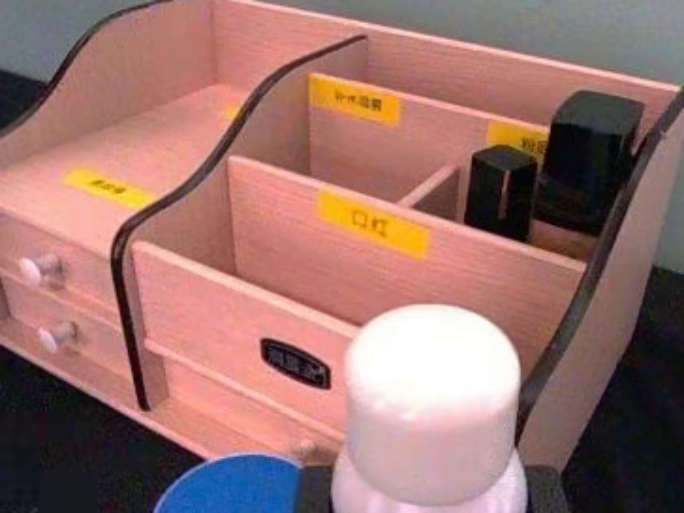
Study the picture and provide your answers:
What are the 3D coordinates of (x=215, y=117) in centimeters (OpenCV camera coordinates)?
(-6.9, -7.7, 41.5)

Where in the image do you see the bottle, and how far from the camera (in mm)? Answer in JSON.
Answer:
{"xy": [429, 412], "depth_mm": 126}

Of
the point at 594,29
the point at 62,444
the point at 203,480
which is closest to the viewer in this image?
the point at 203,480

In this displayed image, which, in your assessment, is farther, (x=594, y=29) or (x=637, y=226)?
(x=594, y=29)

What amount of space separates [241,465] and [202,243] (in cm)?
11.4

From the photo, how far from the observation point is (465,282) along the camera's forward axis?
0.275m

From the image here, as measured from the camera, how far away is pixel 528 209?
0.930 feet

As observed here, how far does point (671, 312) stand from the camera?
397 millimetres

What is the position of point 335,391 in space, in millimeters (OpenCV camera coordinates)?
(-2, 47, 256)

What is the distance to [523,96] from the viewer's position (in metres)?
0.349

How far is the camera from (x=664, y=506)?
286 millimetres

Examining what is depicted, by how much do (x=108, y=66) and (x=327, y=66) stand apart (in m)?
0.117

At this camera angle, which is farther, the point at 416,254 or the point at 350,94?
the point at 350,94

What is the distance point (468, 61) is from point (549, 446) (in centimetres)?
19.3

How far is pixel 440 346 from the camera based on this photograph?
5.29 inches

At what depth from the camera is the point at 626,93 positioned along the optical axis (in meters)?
0.319

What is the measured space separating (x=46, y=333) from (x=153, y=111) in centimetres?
14.1

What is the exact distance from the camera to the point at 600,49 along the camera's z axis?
41.3cm
